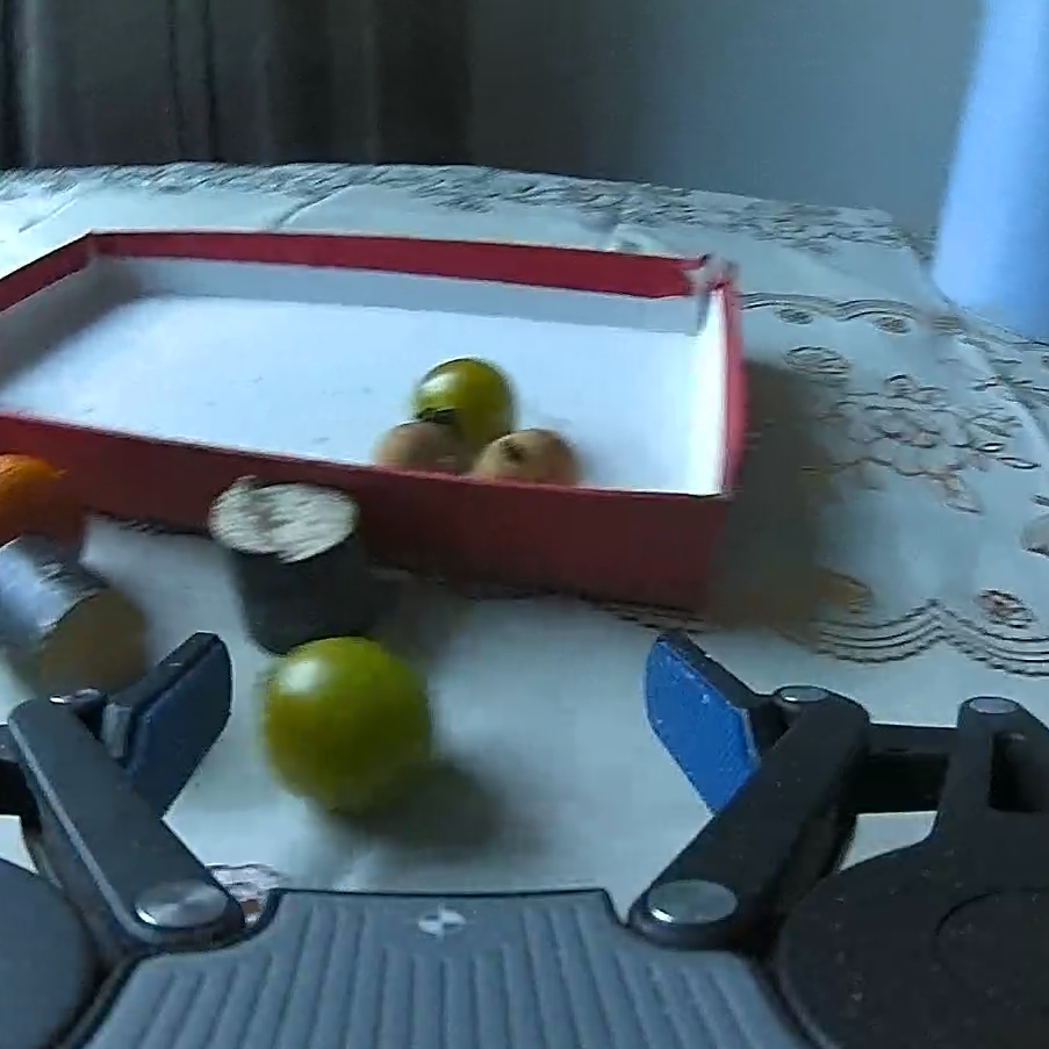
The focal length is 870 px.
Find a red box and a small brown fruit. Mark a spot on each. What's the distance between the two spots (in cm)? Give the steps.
Red box: pixel (165, 367), depth ≈ 34.5 cm
Small brown fruit: pixel (539, 457), depth ≈ 23.9 cm
Offset across the image ≈ 14.4 cm
Depth offset = 34.5 − 23.9 = 10.6 cm
Total distance = √(offset across the image² + depth offset²) = √(14.4² + 10.6²) = 17.9 cm
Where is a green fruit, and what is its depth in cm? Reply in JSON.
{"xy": [345, 724], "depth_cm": 15.2}
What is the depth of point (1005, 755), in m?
0.075
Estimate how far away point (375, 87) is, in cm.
125.8
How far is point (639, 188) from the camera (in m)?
0.639
